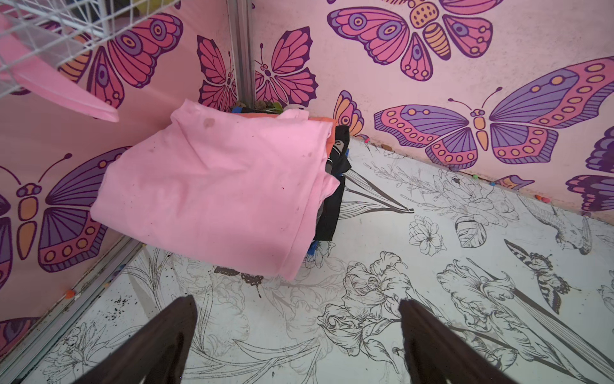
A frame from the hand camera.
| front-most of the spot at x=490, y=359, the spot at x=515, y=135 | The spot at x=490, y=359 |
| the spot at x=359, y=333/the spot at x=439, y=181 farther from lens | The spot at x=439, y=181 |
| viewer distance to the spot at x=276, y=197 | 24cm |
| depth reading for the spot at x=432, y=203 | 37cm |
